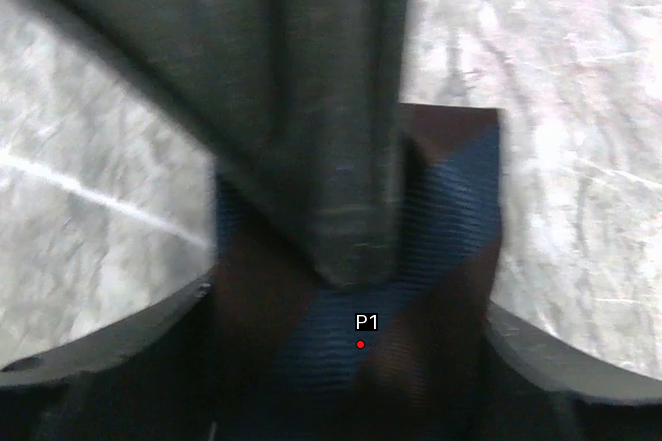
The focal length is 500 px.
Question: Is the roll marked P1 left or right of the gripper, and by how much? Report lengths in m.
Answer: Right by 0.007 m.

